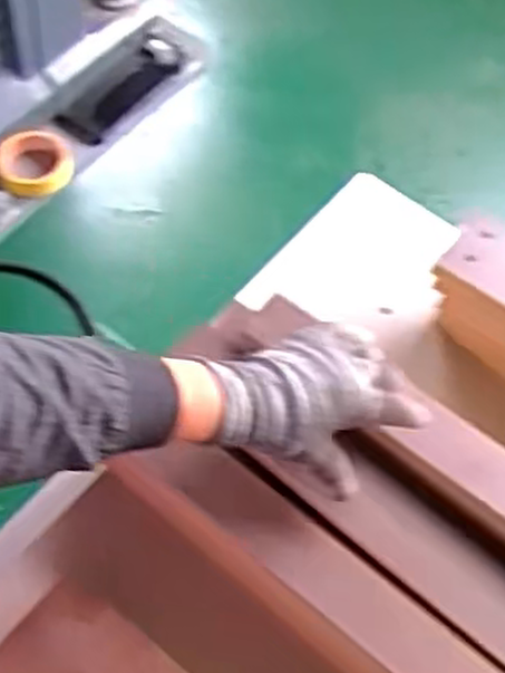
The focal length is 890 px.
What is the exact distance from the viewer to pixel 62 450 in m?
0.488

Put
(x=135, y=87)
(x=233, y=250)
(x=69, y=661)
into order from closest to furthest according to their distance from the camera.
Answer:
1. (x=69, y=661)
2. (x=135, y=87)
3. (x=233, y=250)

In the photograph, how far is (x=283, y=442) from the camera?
1.963 ft

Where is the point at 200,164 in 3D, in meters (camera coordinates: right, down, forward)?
(-0.118, -0.380, 1.971)

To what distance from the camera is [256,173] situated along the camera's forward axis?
191.8 centimetres

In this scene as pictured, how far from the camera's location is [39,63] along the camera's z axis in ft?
3.824

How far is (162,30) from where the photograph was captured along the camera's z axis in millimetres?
1269

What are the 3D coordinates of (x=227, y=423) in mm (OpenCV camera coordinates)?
(-16, 56, 573)

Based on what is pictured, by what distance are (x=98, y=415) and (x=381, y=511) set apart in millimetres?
281

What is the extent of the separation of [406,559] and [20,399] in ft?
1.132

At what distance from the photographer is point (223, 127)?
6.633 ft

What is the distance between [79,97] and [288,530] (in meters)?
0.791

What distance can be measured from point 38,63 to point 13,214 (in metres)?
0.212

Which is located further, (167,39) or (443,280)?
(167,39)

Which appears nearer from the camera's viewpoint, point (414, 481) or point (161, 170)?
point (414, 481)

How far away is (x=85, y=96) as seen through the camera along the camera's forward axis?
1245 mm

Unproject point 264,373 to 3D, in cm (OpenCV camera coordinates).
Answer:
(0.8, 2.5, 60.4)

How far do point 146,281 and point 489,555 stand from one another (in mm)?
1231

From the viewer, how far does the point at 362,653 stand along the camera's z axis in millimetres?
634

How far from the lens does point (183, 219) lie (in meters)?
1.909

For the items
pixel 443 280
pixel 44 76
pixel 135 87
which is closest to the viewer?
pixel 443 280

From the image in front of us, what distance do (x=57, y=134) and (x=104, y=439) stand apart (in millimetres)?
767
